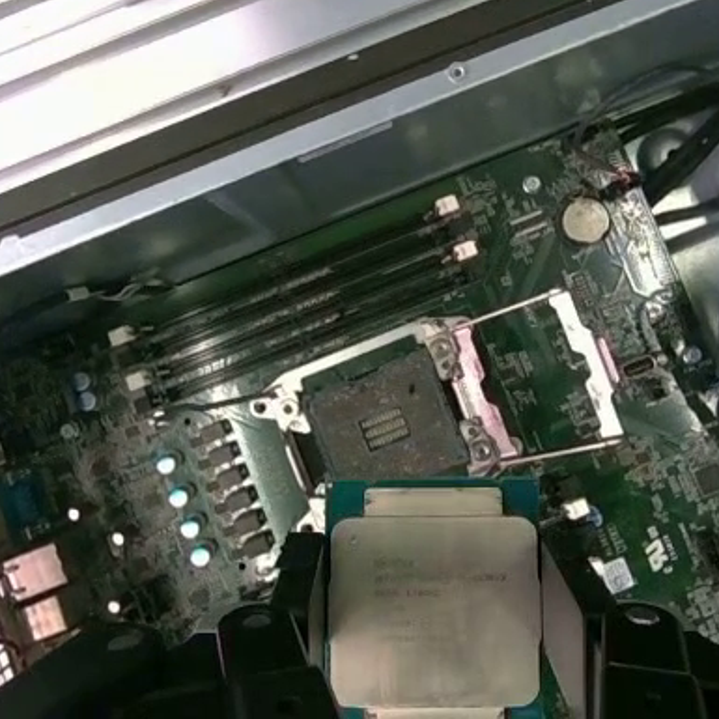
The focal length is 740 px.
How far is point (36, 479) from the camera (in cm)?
31.9
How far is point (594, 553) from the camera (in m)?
0.313
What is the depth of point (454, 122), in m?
0.233
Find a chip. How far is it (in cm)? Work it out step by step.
Location: (385, 424)
Endpoints: (324, 454), (449, 404)
Apparent span = √((449 − 324)² + (454 − 404)²) = 135 px
True span ≈ 5.7 cm
Distance = focal length × true span / apparent span = 740 × 5.7 / 135 = 31.2 cm
